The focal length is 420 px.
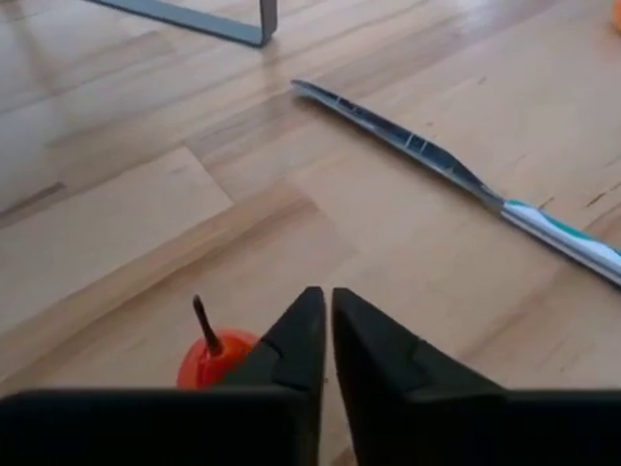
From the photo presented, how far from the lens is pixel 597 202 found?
0.579ft

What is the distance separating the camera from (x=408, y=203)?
172mm

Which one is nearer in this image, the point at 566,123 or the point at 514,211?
the point at 514,211

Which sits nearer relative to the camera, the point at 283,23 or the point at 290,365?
the point at 290,365

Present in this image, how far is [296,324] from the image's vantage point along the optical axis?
8.2 centimetres

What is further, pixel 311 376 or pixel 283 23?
pixel 283 23

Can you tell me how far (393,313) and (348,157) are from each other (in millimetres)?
74

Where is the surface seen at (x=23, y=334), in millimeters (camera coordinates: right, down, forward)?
(-95, 34, 133)

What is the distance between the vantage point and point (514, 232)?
0.543 feet

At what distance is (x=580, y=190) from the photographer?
0.18 m

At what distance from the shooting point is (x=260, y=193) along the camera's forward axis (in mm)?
171

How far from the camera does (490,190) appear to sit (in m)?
0.17

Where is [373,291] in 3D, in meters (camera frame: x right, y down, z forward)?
(0.022, 0.021, 0.148)

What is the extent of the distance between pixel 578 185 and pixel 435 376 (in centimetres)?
15.7

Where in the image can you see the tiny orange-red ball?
(212, 363)

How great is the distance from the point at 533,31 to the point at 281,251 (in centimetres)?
20.9

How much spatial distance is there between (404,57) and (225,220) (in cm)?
14.0

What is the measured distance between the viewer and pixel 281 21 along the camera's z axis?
247 mm
